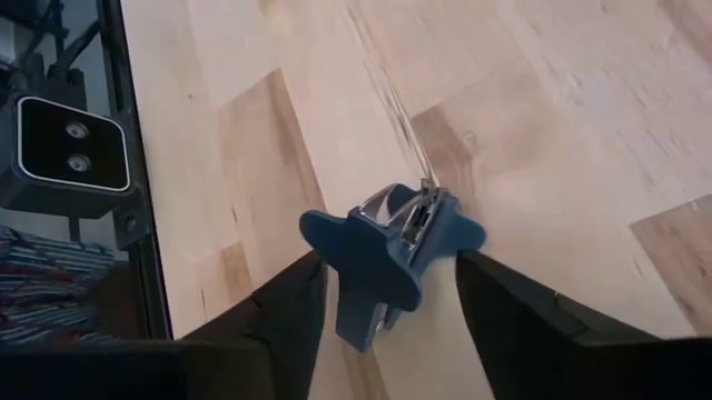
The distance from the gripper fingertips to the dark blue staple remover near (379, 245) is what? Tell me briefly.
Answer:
The dark blue staple remover near (379, 245) sits 20 millimeters from the gripper's fingertips.
